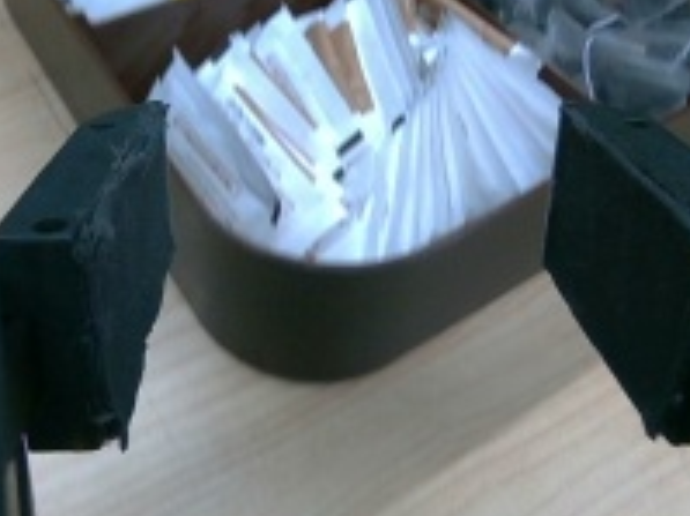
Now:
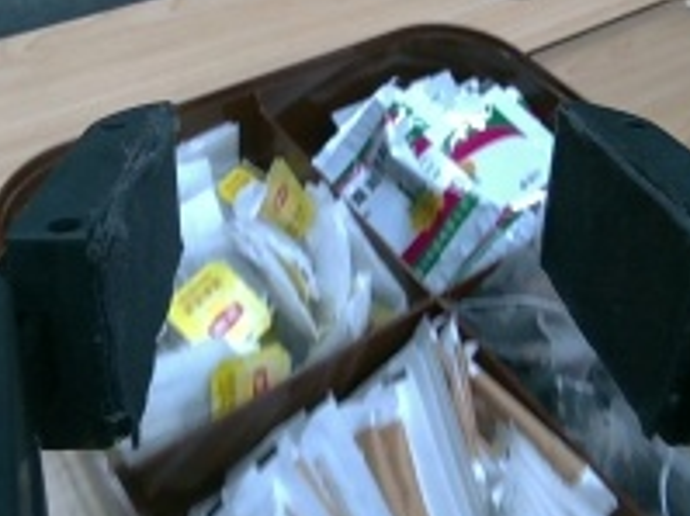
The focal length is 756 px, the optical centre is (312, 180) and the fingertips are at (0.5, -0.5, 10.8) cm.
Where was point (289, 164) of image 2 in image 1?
out of view
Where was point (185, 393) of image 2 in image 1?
out of view
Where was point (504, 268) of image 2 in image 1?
out of view
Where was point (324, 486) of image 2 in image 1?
[273, 72]
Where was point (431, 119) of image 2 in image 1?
out of view
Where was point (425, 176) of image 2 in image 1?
out of view
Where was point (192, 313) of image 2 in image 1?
out of view
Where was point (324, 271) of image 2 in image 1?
out of view
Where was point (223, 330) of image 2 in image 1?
out of view
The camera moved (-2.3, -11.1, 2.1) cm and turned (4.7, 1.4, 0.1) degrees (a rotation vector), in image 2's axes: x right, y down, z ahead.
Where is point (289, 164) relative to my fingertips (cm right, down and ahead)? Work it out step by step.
Match in image 1: out of view, so can't triangulate
Estimated depth: about 32.4 cm
Right of the camera = (x - centre x) * depth / focal length = (289 - 312) * 32.4 / 756 = -1.0 cm
Down from the camera = (y - centre y) * depth / focal length = (164 - 180) * 32.4 / 756 = -0.7 cm
Offset = (right, down, depth) - fingertips = (-1.0, -0.7, 32.4) - (0.5, -0.5, 10.8) = (-1.5, -0.2, 21.6) cm
Between the fingers? no
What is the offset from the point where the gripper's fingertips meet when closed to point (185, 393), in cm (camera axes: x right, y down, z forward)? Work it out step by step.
Match in image 1: out of view, so can't triangulate
Estimated depth: about 24.1 cm
Right of the camera = (x - centre x) * depth / focal length = (185 - 312) * 24.1 / 756 = -4.0 cm
Down from the camera = (y - centre y) * depth / focal length = (393 - 180) * 24.1 / 756 = 6.8 cm
Offset = (right, down, depth) - fingertips = (-4.0, 6.8, 24.1) - (0.5, -0.5, 10.8) = (-4.5, 7.3, 13.3) cm
Between the fingers? no
